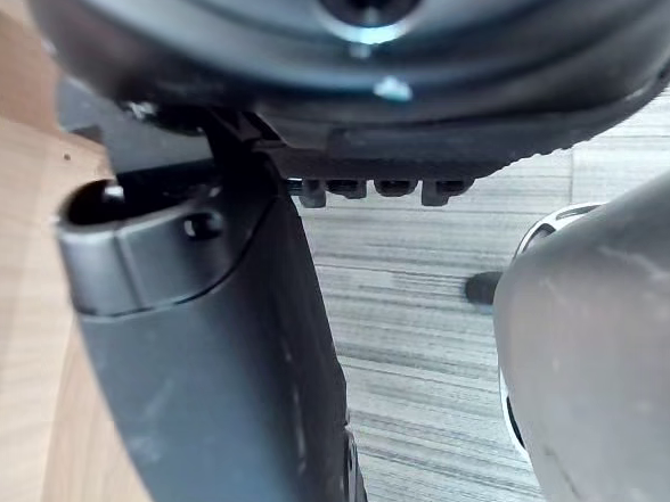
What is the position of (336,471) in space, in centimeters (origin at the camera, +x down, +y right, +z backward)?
(4.4, 0.0, -6.7)

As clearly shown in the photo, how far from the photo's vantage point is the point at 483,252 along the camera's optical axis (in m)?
0.56

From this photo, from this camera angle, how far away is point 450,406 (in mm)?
554

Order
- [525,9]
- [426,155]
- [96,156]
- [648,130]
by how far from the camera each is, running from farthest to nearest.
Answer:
[96,156] > [648,130] > [426,155] > [525,9]

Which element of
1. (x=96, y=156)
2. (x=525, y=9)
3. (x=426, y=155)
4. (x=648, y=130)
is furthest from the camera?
(x=96, y=156)

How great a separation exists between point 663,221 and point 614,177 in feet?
1.70

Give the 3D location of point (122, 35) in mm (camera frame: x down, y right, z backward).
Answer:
(-25, -25, -41)

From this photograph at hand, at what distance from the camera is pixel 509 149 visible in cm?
6.2

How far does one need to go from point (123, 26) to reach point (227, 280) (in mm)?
32

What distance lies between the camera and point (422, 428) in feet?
1.85

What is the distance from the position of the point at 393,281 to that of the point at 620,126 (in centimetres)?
42.1

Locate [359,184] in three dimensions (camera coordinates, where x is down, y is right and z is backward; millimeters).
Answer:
(-19, 7, -99)

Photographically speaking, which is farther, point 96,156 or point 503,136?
point 96,156

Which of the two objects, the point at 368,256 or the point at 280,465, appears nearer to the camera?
the point at 280,465

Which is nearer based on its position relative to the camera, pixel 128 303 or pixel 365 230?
pixel 128 303

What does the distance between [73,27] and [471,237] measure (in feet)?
1.94

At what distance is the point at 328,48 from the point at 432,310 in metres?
0.58

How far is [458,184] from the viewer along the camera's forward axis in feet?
0.30

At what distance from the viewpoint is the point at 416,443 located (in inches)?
22.23

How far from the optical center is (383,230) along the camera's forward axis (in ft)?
2.06

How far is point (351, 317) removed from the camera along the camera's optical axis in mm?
631

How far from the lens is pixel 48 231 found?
1.940 ft

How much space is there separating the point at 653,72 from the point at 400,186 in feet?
0.17
